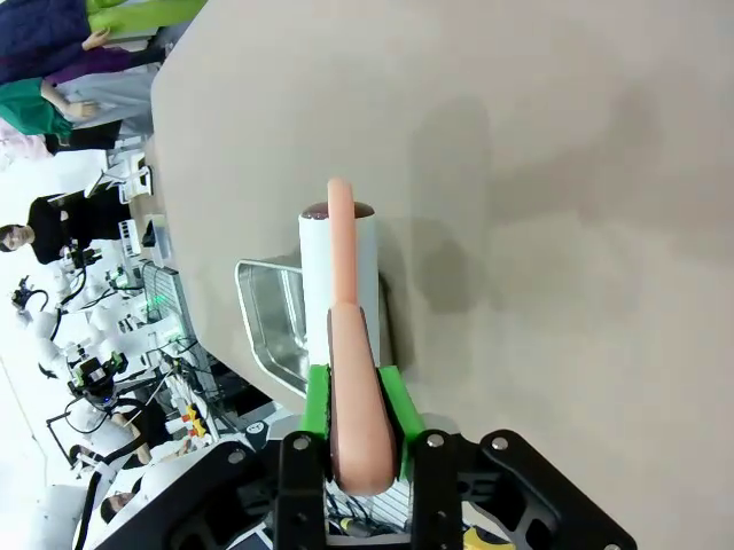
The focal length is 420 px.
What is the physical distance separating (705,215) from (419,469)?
16.7 cm

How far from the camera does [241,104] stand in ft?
1.434

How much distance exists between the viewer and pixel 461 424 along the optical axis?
0.306 m

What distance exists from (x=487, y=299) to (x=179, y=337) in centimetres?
175.0

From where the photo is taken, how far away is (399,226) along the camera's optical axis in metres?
0.301

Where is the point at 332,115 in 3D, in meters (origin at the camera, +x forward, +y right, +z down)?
(0.323, -0.031, -0.137)

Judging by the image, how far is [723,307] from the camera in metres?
0.145

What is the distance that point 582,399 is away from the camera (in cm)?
22.0

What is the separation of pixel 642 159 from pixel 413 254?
17.2cm

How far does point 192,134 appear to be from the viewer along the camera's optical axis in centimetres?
58.6

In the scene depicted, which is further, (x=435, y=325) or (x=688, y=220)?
(x=435, y=325)

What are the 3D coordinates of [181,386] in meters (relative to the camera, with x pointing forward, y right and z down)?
(2.031, -1.006, 0.565)

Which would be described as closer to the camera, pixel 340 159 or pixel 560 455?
pixel 560 455

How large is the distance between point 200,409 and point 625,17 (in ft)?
6.773

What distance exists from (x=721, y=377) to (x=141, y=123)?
8.509ft

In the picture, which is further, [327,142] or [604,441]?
[327,142]

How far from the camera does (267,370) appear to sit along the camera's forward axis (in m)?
0.430

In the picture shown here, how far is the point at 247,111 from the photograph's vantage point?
431 mm

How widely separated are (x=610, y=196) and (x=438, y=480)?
0.164m

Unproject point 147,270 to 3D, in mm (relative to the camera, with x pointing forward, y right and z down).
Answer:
(2143, -1266, -61)

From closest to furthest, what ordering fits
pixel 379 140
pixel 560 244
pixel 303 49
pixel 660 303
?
pixel 660 303 < pixel 560 244 < pixel 379 140 < pixel 303 49

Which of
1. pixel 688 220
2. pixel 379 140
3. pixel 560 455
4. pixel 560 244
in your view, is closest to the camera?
pixel 688 220

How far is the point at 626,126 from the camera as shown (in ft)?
0.530
